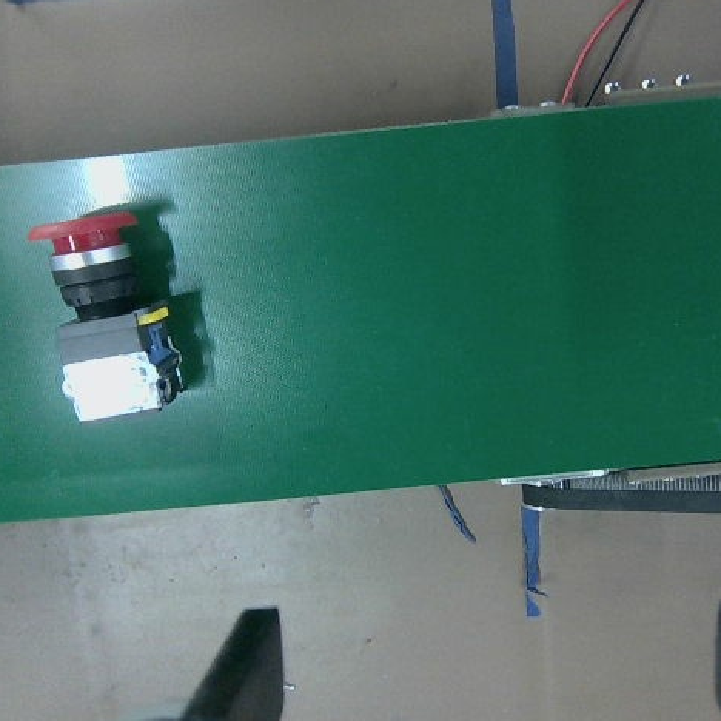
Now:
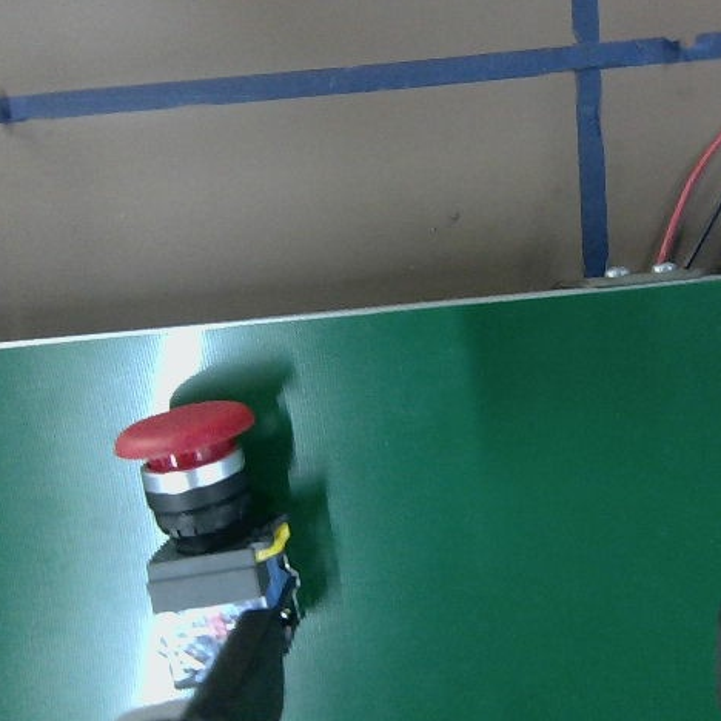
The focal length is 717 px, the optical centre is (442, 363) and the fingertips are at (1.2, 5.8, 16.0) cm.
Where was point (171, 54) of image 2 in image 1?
out of view
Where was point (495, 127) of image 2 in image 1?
[427, 9]
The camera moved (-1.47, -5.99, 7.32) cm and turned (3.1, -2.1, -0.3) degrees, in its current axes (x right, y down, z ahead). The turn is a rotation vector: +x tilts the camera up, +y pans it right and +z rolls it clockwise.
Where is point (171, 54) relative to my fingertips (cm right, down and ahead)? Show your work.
Same point in image 1: out of view, so can't triangulate
Depth by eye ≈ 28.4 cm
Right of the camera = (x − centre x) × depth ÷ focal length = (171 − 442) × 28.4 ÷ 717 = -10.7 cm
Down from the camera = (y − centre y) × depth ÷ focal length = (54 − 363) × 28.4 ÷ 717 = -12.2 cm
Offset = (right, down, depth) − fingertips = (-10.7, -12.2, 28.4) − (1.2, 5.8, 16.0) = (-11.9, -18.0, 12.4) cm
Between the fingers? no
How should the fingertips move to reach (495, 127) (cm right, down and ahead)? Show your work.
Same point in image 1: (427, 9)
Lens distortion: small
Without the rotation = (427, 9) rotated by (-3.1, 2.1, 0.3) degrees = (455, 56)
Shift in y = 56 − 127 = -71 px
Pixels from centre = 56 − 363 = -307 px
Depth = (focal length × move down − pixels from centre × move ahead) ÷ shift = (717 × (-5.99) − (-307) × 7.32) ÷ (-71) = (-4294.83 − (-2247.24)) ÷ (-71) = -2047.59 ÷ (-71) = 28.8 cm
Right of the camera = (x − centre x) × depth ÷ focal length = (495 − 442) × 28.8 ÷ 717 = 2.1 cm
Down from the camera = (y − centre y) × depth ÷ focal length = (127 − 363) × 28.8 ÷ 717 = -9.5 cm
Offset = (right, down, depth) − fingertips = (2.1, -9.5, 28.8) − (1.2, 5.8, 16.0) = (0.9, -15.3, 12.8) cm
Between the fingers? no
